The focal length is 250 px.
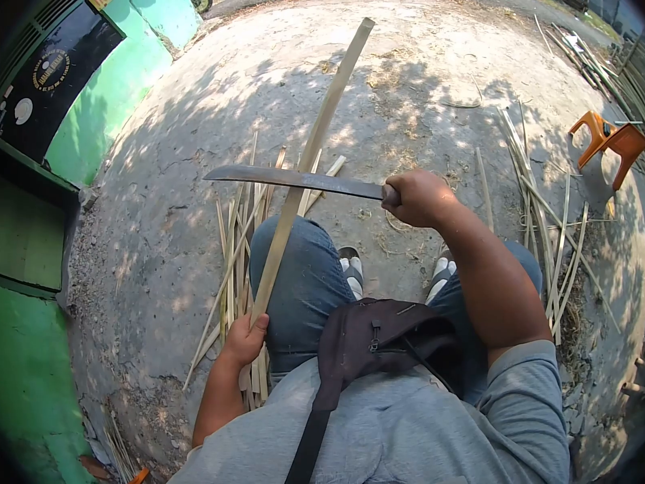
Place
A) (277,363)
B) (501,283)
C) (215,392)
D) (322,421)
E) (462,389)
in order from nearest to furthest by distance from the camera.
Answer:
1. (322,421)
2. (501,283)
3. (462,389)
4. (215,392)
5. (277,363)

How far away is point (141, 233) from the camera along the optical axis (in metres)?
0.953

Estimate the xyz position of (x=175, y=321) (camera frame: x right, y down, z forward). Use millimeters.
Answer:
(-574, 304, 808)

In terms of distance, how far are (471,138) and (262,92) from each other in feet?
3.485

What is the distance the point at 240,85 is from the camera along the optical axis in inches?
47.04

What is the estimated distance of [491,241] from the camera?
0.277m

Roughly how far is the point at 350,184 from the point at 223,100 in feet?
4.081

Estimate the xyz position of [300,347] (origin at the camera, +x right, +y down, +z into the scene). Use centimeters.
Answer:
(-3.9, 18.2, 40.3)

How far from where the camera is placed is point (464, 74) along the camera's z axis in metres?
0.942

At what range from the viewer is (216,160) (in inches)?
40.35

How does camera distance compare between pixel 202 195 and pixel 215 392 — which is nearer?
pixel 215 392

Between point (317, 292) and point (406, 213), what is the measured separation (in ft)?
0.638

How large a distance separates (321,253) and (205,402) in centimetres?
34.8

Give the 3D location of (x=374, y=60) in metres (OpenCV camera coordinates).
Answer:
(0.273, -0.997, 1.072)

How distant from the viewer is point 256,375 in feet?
2.306

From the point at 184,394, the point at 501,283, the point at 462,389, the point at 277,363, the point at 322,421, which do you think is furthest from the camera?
the point at 184,394

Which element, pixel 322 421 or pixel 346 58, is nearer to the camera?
pixel 322 421

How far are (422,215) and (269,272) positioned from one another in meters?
0.257

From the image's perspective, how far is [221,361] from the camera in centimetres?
36.3

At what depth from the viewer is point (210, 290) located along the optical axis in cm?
82.5

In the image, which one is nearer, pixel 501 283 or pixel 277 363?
pixel 501 283

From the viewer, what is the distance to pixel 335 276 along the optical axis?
0.439m

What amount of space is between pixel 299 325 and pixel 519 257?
1.257ft
